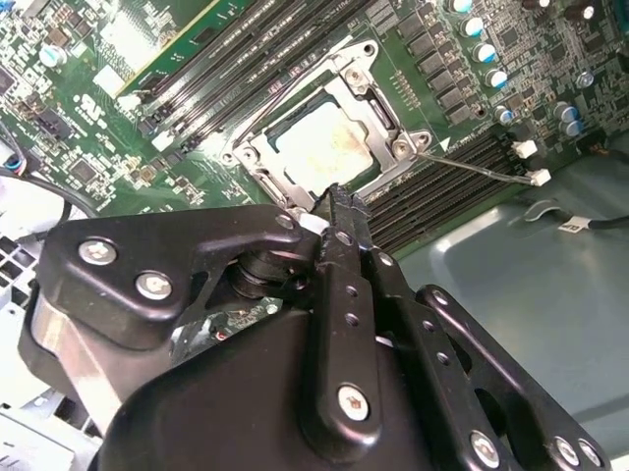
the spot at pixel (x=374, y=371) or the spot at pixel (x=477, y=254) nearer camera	The spot at pixel (x=374, y=371)
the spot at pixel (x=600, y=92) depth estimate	20.1 centimetres
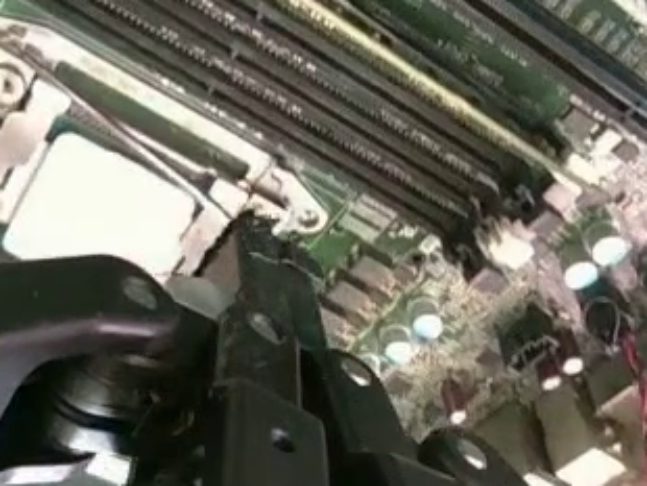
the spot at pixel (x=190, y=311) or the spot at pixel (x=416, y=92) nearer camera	The spot at pixel (x=190, y=311)
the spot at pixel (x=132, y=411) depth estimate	10.6 centimetres
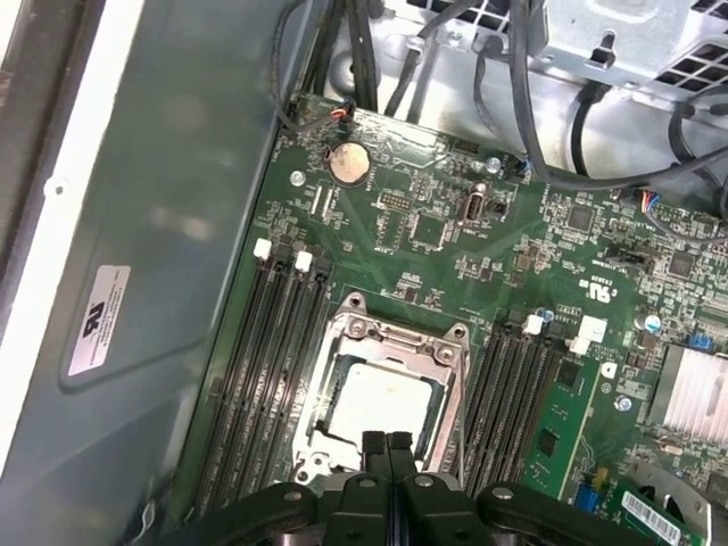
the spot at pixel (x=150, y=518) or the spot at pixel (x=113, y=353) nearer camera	The spot at pixel (x=113, y=353)
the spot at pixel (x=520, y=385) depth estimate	22.8 centimetres
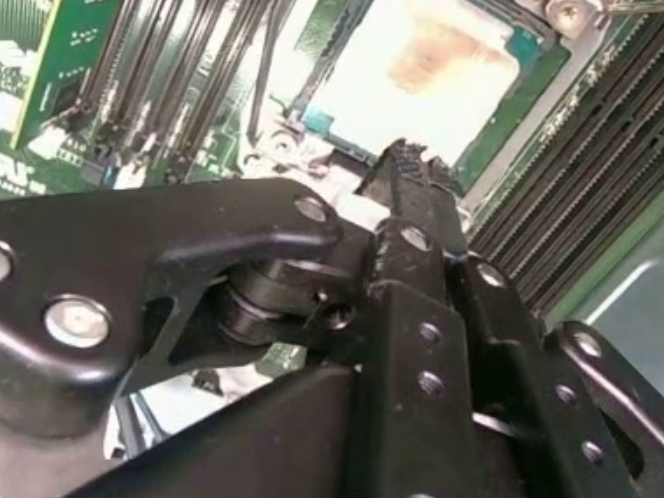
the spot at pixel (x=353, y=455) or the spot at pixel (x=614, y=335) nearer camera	The spot at pixel (x=353, y=455)
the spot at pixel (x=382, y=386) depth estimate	7.8 centimetres
